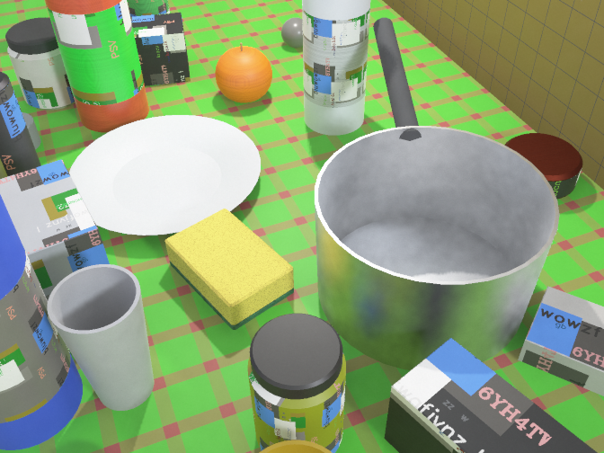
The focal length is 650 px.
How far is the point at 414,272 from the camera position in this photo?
62.9cm

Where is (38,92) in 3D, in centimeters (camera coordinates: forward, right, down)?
(82.9, -33.6, -17.1)

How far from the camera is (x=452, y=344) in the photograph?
0.481m

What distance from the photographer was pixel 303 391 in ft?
1.368

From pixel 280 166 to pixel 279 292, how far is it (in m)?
0.205

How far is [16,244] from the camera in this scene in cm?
42.4

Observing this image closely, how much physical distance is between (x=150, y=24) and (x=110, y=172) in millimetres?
241

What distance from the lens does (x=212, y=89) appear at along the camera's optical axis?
0.885 m

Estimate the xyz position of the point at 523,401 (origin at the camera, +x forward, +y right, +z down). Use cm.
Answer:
(44.6, 15.2, 12.0)

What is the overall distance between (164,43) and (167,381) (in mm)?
487

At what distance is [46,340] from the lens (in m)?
0.469

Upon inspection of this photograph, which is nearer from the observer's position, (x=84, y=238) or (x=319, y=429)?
(x=319, y=429)

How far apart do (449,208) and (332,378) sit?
0.300 metres

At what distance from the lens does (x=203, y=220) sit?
64.2 centimetres

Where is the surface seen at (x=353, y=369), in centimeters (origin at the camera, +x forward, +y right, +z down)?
(55.4, 4.4, 12.2)

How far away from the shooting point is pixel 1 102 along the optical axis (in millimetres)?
651

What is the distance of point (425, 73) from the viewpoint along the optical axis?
0.907m

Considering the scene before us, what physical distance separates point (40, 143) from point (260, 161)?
0.283 metres

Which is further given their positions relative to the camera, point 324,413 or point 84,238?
point 84,238

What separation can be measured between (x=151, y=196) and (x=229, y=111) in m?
0.188
